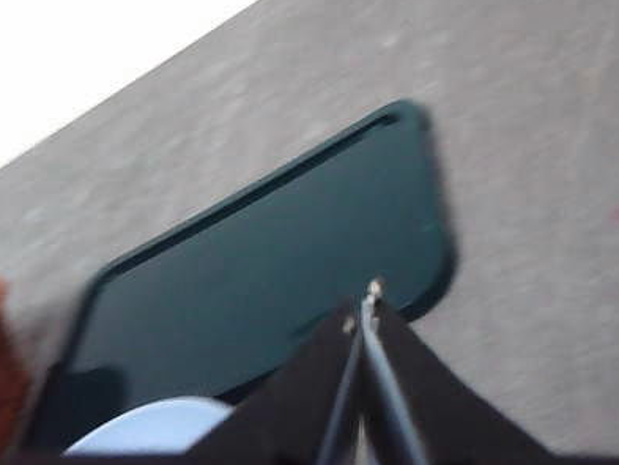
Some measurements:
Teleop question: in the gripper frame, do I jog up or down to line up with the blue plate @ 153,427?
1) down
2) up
1)

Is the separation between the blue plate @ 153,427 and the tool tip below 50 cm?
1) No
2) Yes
2)

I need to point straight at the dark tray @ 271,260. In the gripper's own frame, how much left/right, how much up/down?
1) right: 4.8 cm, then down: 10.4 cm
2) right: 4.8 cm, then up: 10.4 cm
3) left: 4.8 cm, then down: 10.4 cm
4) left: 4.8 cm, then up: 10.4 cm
3)

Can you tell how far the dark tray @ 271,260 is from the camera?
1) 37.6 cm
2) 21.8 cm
1)

